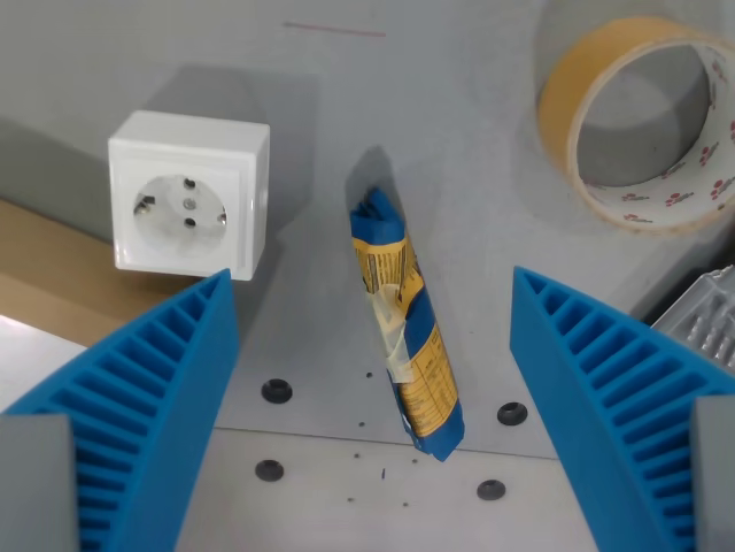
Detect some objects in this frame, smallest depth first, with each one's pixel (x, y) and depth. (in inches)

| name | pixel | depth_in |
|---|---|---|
| white power socket | [190, 194] | 12.2 |
| brown cardboard piece | [59, 280] | 12.4 |
| yellow tape roll | [693, 193] | 12.5 |
| blue yellow wrapper | [423, 381] | 14.1 |
| clear plastic tray | [702, 319] | 14.2 |

